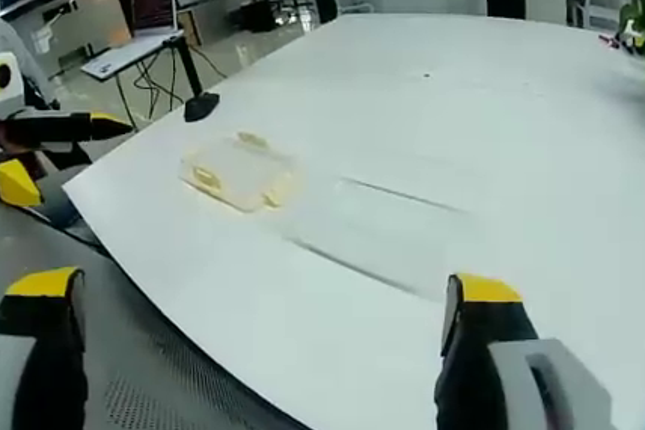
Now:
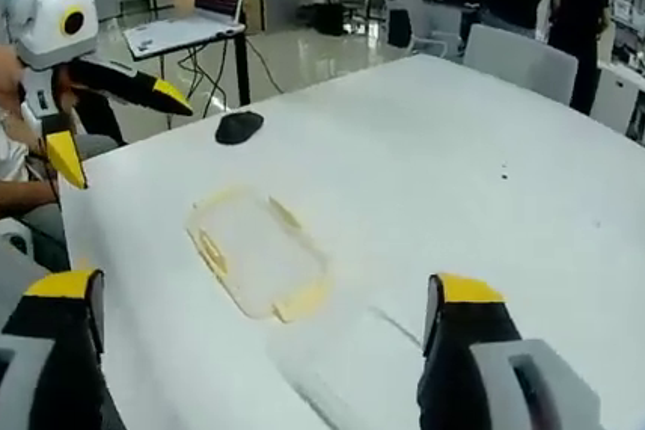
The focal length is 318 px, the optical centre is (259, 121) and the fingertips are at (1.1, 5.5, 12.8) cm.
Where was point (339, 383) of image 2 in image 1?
[333, 232]
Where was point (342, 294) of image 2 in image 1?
[315, 176]
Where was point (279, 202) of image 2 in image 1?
[247, 132]
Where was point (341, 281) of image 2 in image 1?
[310, 169]
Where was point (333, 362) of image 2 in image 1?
[321, 220]
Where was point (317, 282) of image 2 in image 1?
[292, 175]
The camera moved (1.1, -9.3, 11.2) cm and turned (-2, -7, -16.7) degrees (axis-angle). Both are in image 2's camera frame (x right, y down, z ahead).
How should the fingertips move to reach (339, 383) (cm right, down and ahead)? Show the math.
Same point in image 1: (333, 232)
Lens distortion: too large to triangulate
Depth by eye ≈ 19.2 cm
Right of the camera ≈ 6.8 cm
Down from the camera ≈ 21.9 cm
Offset = (right, down, depth) − fingertips = (6.8, 21.9, 19.2) − (1.1, 5.5, 12.8) = (5.7, 16.4, 6.4) cm
If I closed now, would that point be between the fingertips? no
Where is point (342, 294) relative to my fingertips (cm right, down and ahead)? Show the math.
Same point in image 1: (315, 176)
Lens distortion: too large to triangulate
Depth by eye ≈ 27.8 cm
Right of the camera ≈ 8.4 cm
Down from the camera ≈ 17.4 cm
Offset = (right, down, depth) − fingertips = (8.4, 17.4, 27.8) − (1.1, 5.5, 12.8) = (7.3, 11.9, 15.0) cm
If I closed now, would that point be between the fingertips? no
